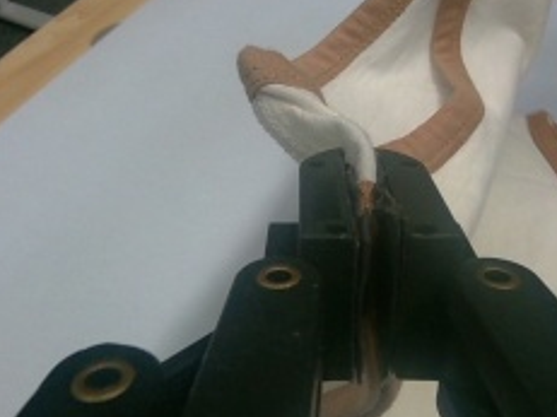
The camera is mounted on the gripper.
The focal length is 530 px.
(1) depth of the spot at pixel [194, 273]
[a] 287 mm
[b] 175 mm
Solution: [a]
(2) is the spot at pixel [131, 167] nearer to camera compared to the spot at pixel [18, 360]
[a] No
[b] Yes
Solution: [a]
(3) I'd like to know the distance between the spot at pixel [194, 273] and the spot at pixel [418, 314].
[a] 217 mm
[b] 108 mm
Solution: [a]
(4) Tell me whether the spot at pixel [280, 87] is closer to the camera than the spot at pixel [418, 314].
[a] No
[b] Yes
Solution: [a]
(5) Let me know the depth of the spot at pixel [341, 341].
[a] 115 mm
[b] 82 mm
Solution: [b]
(6) Quick one: depth of the spot at pixel [444, 314]?
[a] 77 mm
[b] 43 mm
Solution: [a]
